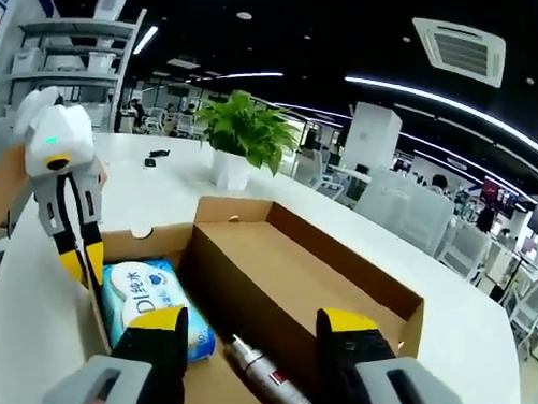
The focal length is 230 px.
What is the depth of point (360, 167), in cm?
455.8
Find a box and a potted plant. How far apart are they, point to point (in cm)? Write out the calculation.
Box: pixel (259, 269), depth ≈ 24.7 cm
Potted plant: pixel (244, 133), depth ≈ 69.3 cm
Offset in the image plane ≈ 30.6 cm
Depth offset = 69.3 - 24.7 = 44.6 cm
Total distance = √(offset in the image plane² + depth offset²) = √(30.6² + 44.6²) = 54.1 cm
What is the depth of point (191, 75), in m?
4.750
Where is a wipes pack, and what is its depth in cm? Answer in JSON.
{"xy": [136, 287], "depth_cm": 20.4}
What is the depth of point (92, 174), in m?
0.201
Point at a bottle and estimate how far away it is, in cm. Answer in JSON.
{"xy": [261, 371], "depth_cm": 18.0}
